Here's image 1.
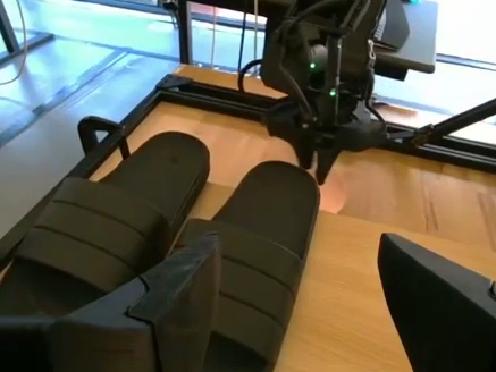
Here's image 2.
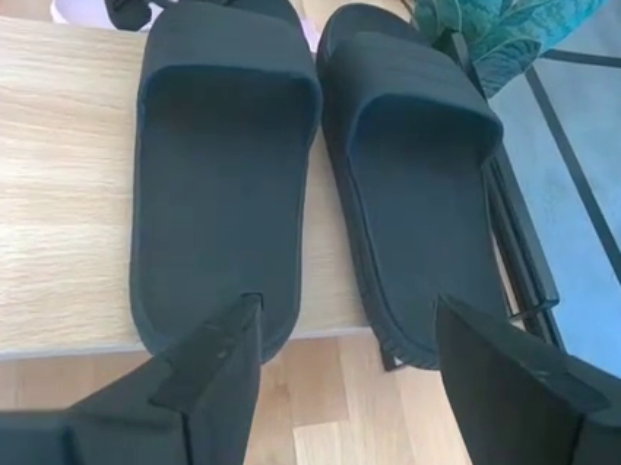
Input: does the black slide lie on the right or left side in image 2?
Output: Right
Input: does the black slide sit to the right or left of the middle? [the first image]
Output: Left
